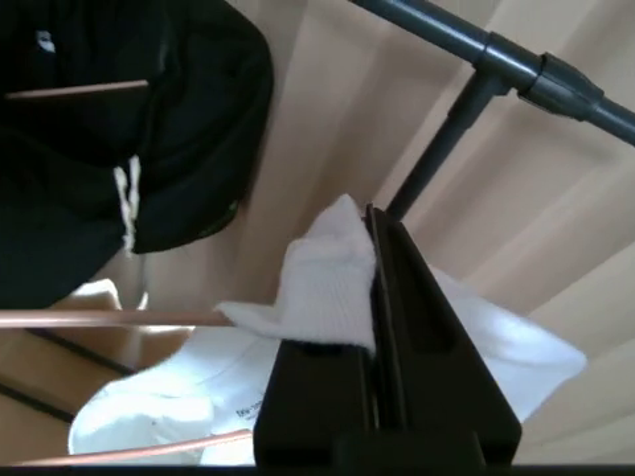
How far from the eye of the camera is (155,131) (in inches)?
20.69

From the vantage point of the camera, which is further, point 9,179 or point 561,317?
point 561,317

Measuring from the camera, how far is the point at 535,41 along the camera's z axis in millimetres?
503

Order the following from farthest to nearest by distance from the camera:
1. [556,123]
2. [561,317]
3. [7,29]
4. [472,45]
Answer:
[561,317] > [556,123] > [7,29] > [472,45]

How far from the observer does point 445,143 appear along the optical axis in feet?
1.15

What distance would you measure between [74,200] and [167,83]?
198mm

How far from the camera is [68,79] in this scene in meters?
0.44

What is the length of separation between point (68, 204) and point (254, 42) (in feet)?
1.02

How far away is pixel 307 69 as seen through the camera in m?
0.62

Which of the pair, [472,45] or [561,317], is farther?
[561,317]

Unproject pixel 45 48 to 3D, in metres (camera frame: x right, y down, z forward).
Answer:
(-0.265, -0.185, 0.419)

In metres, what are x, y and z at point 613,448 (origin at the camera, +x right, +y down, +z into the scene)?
(0.775, 0.553, 1.089)

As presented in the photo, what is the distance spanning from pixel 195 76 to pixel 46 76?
14.6cm

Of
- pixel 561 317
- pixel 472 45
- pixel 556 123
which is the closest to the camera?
pixel 472 45

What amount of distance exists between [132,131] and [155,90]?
0.208 feet

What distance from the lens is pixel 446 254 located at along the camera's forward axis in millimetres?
833

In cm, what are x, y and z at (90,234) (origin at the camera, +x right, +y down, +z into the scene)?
(-30.9, -0.4, 58.8)

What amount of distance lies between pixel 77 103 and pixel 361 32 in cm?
35.2

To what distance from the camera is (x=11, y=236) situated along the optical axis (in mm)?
540

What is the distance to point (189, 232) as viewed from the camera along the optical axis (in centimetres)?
66.5

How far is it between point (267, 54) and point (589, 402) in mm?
1041

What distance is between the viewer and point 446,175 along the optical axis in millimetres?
696
